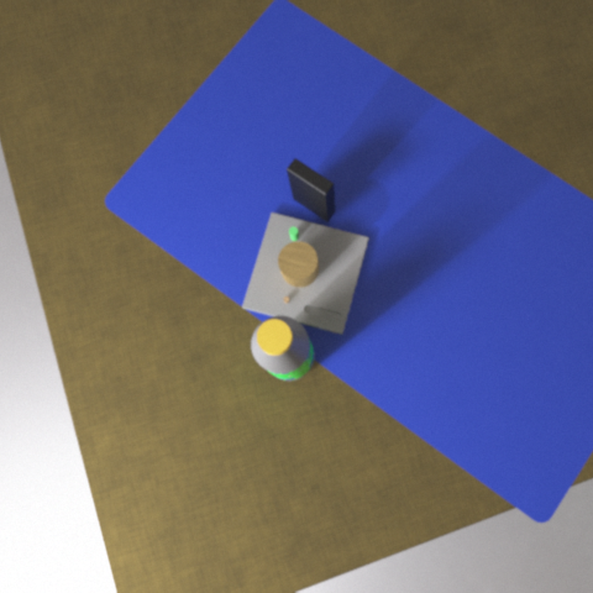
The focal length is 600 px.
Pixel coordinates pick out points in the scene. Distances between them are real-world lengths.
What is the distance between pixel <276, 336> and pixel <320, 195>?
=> Approximately 0.186 meters.
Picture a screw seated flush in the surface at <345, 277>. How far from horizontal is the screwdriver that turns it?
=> Approximately 90°.
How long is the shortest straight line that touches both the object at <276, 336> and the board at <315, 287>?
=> Approximately 0.012 meters.
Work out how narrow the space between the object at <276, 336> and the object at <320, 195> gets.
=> Approximately 0.136 meters.
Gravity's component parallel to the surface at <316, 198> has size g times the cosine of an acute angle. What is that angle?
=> Approximately 0°.
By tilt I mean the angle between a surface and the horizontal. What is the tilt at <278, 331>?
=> Approximately 0°.
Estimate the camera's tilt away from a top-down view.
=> Approximately 13°.
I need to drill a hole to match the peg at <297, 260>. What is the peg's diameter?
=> Approximately 0.043 meters.
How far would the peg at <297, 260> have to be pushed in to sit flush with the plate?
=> Approximately 0.039 meters.
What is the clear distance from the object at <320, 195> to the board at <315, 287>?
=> Approximately 0.007 meters.
